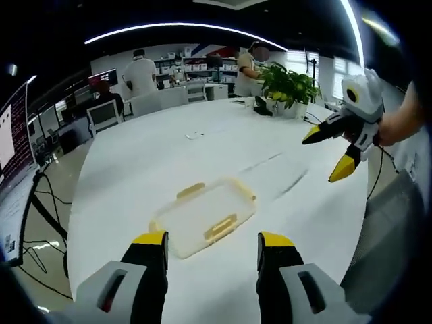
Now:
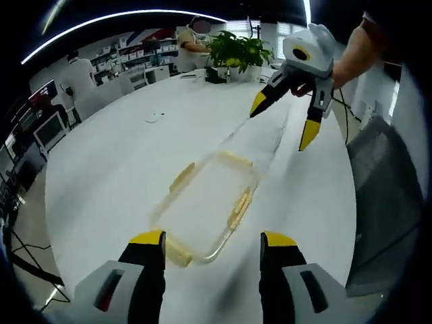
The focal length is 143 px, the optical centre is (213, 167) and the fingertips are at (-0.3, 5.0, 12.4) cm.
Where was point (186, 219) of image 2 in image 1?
[180, 223]
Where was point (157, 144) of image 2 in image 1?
[187, 159]
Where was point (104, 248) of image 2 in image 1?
[113, 223]
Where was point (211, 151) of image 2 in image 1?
[225, 177]
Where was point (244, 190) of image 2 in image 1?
[228, 215]
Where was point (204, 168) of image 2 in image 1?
[214, 189]
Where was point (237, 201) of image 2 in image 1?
[220, 222]
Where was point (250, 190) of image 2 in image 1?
[236, 218]
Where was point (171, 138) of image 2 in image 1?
[200, 157]
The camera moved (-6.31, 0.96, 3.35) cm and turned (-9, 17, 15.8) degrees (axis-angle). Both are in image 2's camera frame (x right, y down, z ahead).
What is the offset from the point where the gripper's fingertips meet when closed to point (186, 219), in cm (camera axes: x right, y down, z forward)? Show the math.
Same point in image 1: (180, 223)
Lens distortion: small
Without the rotation = (180, 223) rotated by (9, -17, -15.8) degrees = (150, 216)
Parallax in x = 150 - 186 = -36 px
Pixels from centre = 150 - 213 = -63 px
Depth = (focal length * move right - pixels from centre * move ahead) / parallax = (143 * (-6.31) - (-63) * 3.35) / (-36) = (-902.33 - (-211.05)) / (-36) = -691.28 / (-36) = 19.2 cm
Right of the camera ≈ -3.9 cm
Down from the camera ≈ 7.5 cm
From the fingertips = (right, down, depth) - fingertips = (-3.9, 7.5, 19.2) - (-0.3, 5.0, 12.4) = (-3.6, 2.5, 6.8) cm
Between the fingers? no
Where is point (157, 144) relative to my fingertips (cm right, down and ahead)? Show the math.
Same point in image 1: (187, 159)
Lens distortion: too large to triangulate
Depth ≈ 31.5 cm
Right of the camera ≈ -13.2 cm
Down from the camera ≈ -5.5 cm
From the fingertips = (right, down, depth) - fingertips = (-13.2, -5.5, 31.5) - (-0.3, 5.0, 12.4) = (-12.9, -10.5, 19.1) cm
Between the fingers? no
